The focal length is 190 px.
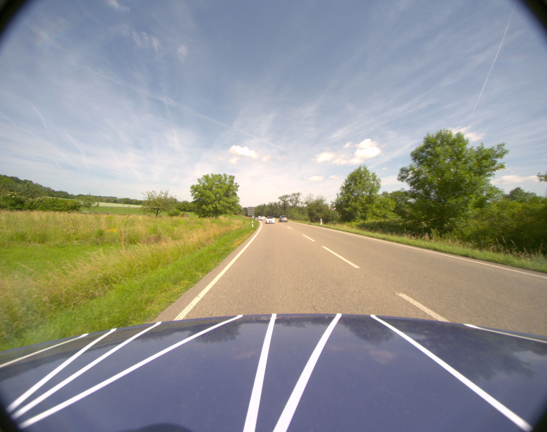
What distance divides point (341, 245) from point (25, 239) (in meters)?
17.7

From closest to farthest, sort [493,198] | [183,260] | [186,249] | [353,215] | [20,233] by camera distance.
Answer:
[183,260], [186,249], [20,233], [493,198], [353,215]

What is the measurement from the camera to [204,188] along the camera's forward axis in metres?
36.1

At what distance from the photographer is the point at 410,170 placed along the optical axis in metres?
21.4

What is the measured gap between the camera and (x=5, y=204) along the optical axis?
89.0 feet

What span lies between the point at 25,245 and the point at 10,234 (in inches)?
57.2

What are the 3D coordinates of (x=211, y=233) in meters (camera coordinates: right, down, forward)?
(-4.22, 1.04, 12.84)

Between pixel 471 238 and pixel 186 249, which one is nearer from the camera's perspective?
pixel 186 249

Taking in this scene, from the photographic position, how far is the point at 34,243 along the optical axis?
11090 mm

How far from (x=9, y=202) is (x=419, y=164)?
59122mm

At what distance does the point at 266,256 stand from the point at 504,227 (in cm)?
1274

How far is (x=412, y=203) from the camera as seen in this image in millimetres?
20064

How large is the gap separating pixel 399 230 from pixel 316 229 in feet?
34.1

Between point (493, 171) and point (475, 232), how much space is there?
40.7 feet

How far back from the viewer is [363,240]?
472 inches

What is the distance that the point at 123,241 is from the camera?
486 inches

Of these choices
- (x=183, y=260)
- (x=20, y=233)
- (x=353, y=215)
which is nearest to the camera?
(x=183, y=260)

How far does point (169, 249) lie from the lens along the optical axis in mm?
7898

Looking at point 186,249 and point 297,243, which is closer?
point 186,249

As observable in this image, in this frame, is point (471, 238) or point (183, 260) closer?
point (183, 260)

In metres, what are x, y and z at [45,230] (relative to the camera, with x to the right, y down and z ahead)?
(-13.41, 0.70, 11.25)

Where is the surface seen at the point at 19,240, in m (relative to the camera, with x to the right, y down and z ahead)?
(-14.44, 1.24, 10.86)

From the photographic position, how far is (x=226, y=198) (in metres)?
35.1
